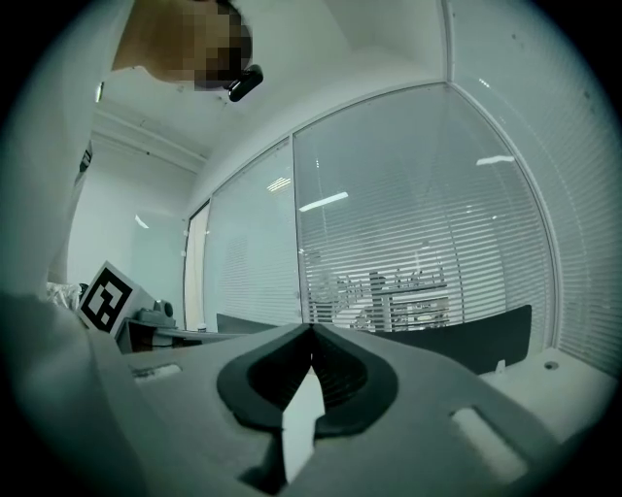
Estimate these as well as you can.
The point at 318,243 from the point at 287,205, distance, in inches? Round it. roughly 13 inches
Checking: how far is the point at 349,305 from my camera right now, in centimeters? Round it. roughly 61 centimeters
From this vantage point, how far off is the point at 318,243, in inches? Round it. roughly 29 inches
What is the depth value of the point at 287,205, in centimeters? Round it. roughly 88 centimeters
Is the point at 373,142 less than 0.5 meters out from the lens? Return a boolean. false
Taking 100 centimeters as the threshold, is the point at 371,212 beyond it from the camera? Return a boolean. false
